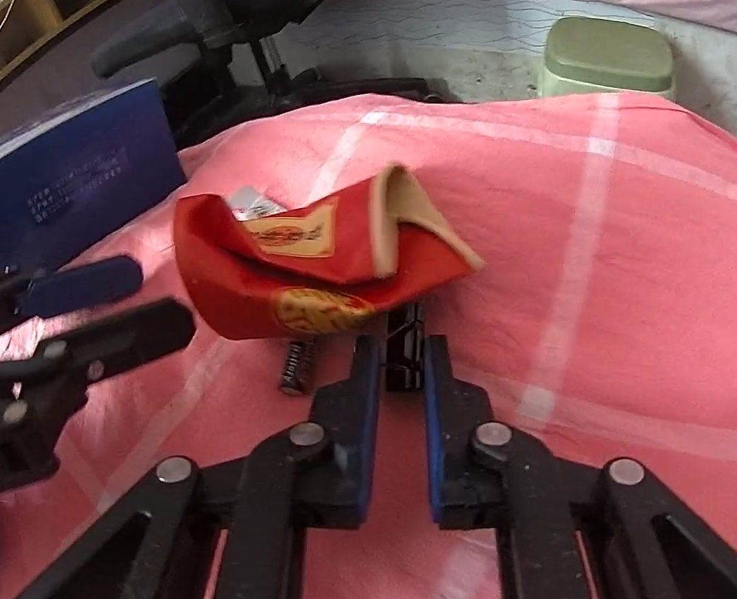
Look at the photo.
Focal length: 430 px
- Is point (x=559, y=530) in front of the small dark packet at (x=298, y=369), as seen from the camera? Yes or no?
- Yes.
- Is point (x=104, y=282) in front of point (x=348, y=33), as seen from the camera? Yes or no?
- Yes.
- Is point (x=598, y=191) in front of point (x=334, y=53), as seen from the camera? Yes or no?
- Yes.
